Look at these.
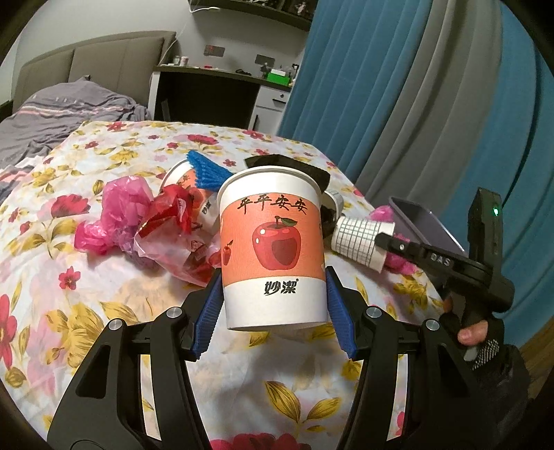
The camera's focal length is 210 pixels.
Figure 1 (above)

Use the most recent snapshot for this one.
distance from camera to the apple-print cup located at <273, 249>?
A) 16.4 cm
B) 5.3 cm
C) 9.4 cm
C) 9.4 cm
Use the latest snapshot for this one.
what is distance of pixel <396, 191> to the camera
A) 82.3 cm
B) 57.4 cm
B) 57.4 cm
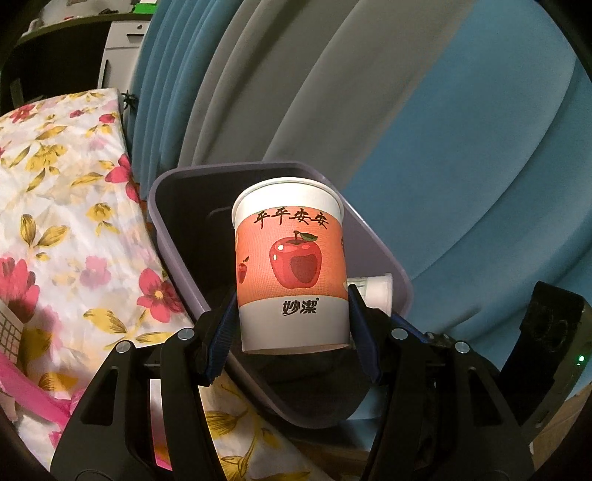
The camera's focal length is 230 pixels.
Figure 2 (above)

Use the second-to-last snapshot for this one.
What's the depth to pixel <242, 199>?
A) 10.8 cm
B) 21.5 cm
A) 10.8 cm
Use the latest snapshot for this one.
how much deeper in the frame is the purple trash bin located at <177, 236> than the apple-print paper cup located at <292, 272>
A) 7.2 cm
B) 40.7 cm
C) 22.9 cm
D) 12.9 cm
D) 12.9 cm
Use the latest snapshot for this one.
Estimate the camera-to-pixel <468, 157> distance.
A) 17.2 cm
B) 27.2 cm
A) 17.2 cm
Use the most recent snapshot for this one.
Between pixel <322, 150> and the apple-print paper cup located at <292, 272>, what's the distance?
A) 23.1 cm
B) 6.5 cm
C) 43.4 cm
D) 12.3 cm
A) 23.1 cm
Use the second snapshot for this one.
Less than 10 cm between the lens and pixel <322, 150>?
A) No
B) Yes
A) No
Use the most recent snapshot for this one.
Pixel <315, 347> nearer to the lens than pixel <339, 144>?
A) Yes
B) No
A) Yes
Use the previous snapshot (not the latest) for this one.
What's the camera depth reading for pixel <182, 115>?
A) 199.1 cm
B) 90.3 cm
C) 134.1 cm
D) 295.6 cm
C) 134.1 cm
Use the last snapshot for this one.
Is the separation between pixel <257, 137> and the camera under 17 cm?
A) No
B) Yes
A) No
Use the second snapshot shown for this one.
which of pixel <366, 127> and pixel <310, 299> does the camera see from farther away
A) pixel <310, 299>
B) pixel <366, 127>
B) pixel <366, 127>
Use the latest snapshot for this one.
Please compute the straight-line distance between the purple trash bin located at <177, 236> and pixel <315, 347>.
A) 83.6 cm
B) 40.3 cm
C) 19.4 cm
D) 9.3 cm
C) 19.4 cm
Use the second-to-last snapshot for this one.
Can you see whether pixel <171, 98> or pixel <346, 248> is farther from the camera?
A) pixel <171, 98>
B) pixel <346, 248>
A) pixel <171, 98>
